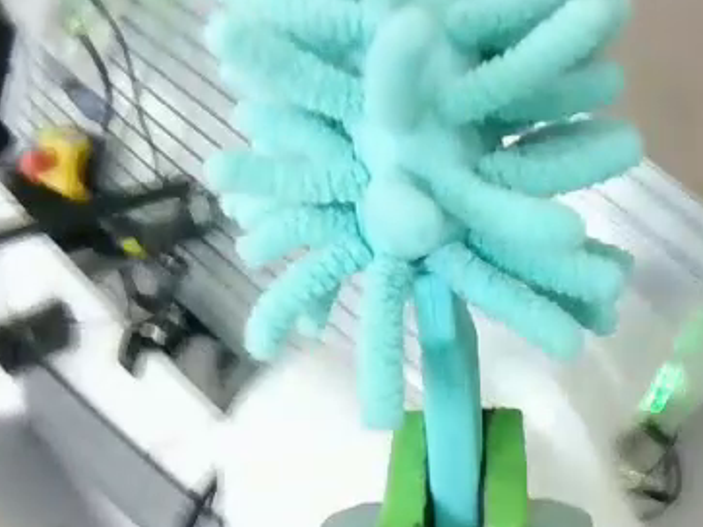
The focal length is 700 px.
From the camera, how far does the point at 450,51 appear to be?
98mm

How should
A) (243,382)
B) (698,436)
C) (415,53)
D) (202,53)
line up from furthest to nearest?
(698,436) > (243,382) > (202,53) > (415,53)

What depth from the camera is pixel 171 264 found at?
78.2 cm

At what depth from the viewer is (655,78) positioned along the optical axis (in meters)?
0.418

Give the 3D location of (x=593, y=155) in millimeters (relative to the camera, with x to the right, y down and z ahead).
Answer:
(37, -17, 102)

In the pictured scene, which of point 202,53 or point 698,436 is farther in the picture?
point 698,436

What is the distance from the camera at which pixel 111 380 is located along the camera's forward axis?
88.8 cm

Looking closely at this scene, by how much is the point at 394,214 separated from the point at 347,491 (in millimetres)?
245

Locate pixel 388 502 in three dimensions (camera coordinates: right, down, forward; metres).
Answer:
(0.006, 0.041, 0.115)

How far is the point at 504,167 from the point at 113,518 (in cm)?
101.5

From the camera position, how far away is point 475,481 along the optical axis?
0.386ft

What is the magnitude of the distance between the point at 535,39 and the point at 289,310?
61mm

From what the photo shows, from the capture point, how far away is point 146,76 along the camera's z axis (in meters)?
0.858

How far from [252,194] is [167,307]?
0.762 m

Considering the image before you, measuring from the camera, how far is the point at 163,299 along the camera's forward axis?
2.749 feet

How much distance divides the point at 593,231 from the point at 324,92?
54.5 cm

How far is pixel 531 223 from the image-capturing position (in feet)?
0.323

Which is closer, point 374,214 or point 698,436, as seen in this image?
point 374,214

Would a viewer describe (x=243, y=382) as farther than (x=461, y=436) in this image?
Yes

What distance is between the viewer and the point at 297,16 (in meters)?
0.103

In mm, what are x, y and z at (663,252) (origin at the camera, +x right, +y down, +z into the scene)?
(273, -11, 573)

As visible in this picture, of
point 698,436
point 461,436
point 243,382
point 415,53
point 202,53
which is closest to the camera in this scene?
point 415,53

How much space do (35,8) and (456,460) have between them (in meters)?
0.890
